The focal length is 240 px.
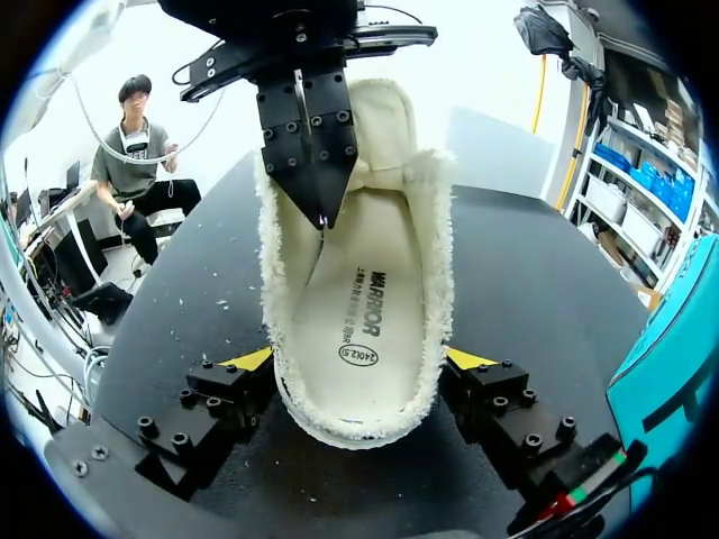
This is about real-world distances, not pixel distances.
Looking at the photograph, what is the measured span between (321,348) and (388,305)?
0.04 metres

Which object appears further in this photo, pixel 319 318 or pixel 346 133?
pixel 319 318

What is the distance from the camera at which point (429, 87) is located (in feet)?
3.75

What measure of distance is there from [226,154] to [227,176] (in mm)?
1255

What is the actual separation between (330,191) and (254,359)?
8.3 cm

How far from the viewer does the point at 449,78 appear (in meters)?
1.10

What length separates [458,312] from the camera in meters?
0.16

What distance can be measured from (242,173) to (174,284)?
0.968 ft

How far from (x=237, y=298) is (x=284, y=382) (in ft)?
0.33

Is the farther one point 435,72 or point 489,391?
point 435,72

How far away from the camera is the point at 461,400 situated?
2.89 inches

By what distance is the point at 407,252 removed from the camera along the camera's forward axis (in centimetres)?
14.4

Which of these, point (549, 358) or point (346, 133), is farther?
point (549, 358)

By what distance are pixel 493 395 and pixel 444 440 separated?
0.05m

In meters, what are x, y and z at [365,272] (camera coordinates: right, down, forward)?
(0.003, 0.003, 0.138)

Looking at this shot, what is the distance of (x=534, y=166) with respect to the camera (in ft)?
1.19

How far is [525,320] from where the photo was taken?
15.0cm

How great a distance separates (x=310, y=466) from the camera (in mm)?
77

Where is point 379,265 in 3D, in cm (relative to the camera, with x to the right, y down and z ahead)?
(1.1, -0.1, 14.0)

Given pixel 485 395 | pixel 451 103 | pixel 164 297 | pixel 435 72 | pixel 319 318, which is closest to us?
pixel 485 395

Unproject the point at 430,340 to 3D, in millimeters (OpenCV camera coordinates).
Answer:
(28, 29, 86)

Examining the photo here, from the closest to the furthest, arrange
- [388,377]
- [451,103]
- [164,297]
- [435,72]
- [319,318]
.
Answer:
[388,377] → [319,318] → [164,297] → [451,103] → [435,72]

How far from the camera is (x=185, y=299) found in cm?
14.4
